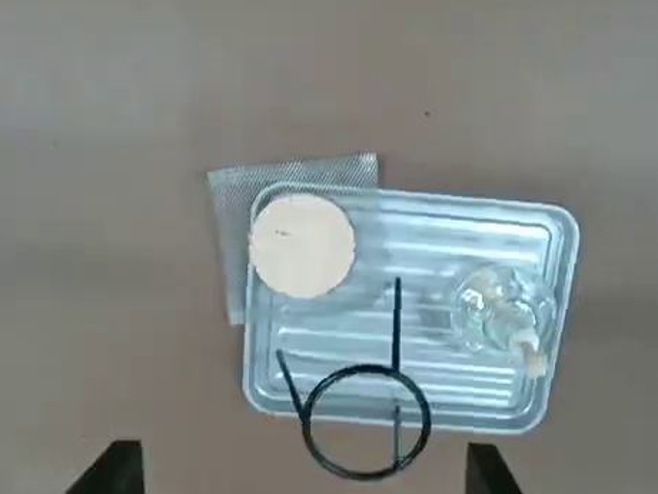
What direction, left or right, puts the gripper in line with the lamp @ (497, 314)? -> Looks like right.
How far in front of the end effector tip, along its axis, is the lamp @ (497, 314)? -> Still 303 mm.
